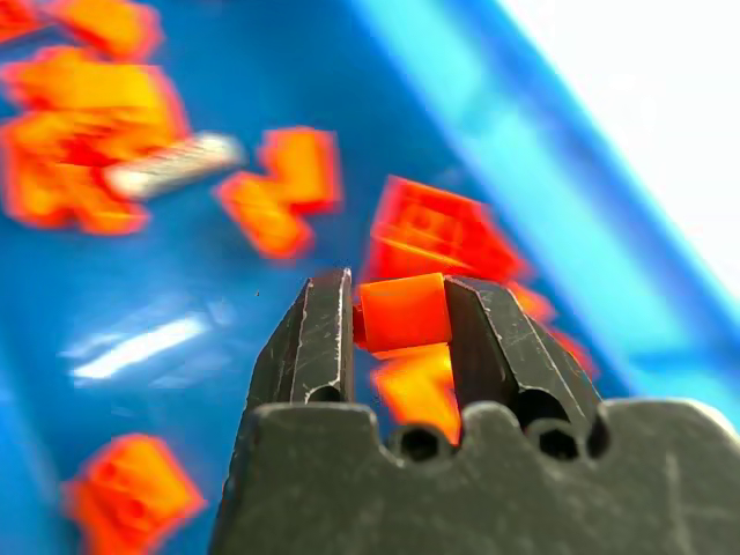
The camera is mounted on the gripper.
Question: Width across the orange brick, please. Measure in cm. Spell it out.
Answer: two centimetres

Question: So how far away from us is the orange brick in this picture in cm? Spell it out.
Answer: ten centimetres

